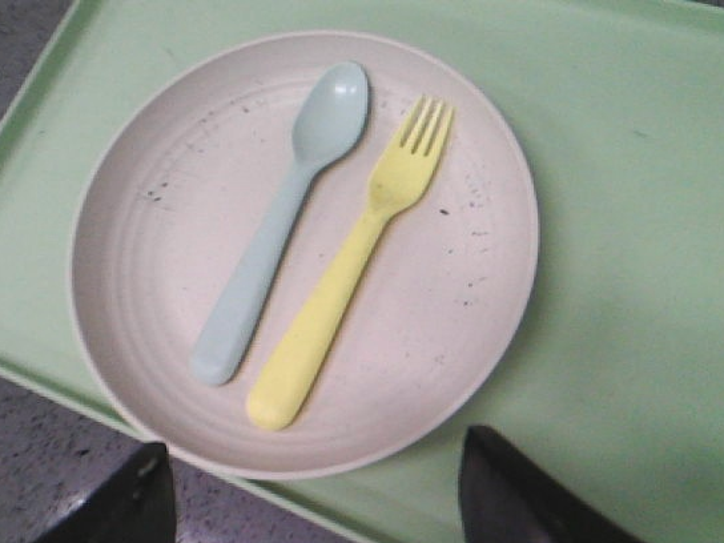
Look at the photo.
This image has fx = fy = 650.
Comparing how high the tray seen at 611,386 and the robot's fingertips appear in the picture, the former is higher.
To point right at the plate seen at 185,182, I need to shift 0.066 m to the left and 0.013 m up.
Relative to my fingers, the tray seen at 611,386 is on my right.
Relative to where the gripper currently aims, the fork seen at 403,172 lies 0.038 m to the right and 0.022 m up.
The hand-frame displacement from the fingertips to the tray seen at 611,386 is 0.114 m to the right, 0.050 m down and 0.134 m forward.
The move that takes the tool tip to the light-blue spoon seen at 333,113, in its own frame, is 0.006 m to the right, 0.046 m up and 0.226 m forward.
